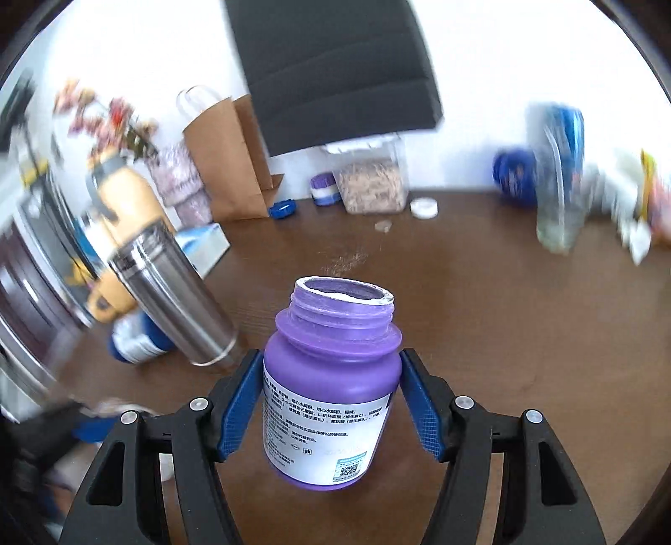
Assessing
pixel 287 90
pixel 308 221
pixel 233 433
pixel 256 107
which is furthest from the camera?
pixel 308 221

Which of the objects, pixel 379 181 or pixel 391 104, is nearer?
pixel 391 104

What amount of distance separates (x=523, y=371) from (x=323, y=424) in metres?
0.155

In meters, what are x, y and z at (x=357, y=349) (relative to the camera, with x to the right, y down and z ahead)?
(0.008, 0.023, 0.088)

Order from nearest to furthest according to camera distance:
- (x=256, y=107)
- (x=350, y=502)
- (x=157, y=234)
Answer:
(x=350, y=502)
(x=157, y=234)
(x=256, y=107)

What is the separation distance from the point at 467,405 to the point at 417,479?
0.092 metres

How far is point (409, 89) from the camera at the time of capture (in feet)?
0.701

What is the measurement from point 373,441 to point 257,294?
0.242 meters

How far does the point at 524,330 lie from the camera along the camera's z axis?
16.6 cm

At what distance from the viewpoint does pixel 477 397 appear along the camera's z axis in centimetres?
14.5

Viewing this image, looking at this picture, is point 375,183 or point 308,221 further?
point 308,221

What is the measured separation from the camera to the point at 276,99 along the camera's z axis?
27.5cm

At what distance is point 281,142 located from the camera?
0.320 metres

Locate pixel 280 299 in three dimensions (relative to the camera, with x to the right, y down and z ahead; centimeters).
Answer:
(-5.8, 1.7, 28.5)

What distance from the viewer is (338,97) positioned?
0.248 meters

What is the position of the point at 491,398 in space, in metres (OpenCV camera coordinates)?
(0.109, 0.079, 0.140)

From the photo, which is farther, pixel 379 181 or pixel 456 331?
pixel 379 181

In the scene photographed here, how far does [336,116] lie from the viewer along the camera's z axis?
10.51 inches

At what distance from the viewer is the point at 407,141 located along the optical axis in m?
0.359

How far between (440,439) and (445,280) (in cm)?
19.5

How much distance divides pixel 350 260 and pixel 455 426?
24.7 centimetres

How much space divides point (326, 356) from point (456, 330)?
0.147m

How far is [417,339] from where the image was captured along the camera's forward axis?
0.197 metres
